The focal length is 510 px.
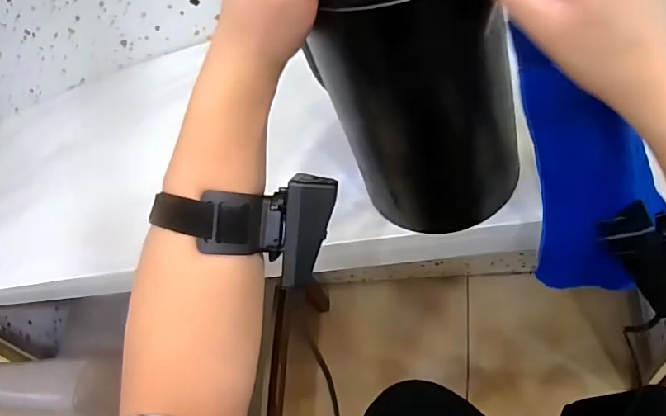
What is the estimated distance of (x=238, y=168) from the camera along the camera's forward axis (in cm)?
28.4

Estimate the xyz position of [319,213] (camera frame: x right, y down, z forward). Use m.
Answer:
(-0.008, 0.003, 0.314)

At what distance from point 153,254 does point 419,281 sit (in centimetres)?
108.4

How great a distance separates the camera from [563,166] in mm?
305

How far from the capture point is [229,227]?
281 millimetres

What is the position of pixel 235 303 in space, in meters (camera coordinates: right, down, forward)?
(-0.058, 0.055, 0.290)

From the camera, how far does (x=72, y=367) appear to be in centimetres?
52.4

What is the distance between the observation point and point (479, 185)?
400 mm

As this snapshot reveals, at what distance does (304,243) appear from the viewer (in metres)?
0.313

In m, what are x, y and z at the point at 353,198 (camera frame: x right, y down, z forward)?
(0.019, -0.009, 0.470)

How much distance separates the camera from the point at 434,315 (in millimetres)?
1238

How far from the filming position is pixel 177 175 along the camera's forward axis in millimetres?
287

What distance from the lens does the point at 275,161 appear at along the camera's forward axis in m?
0.498
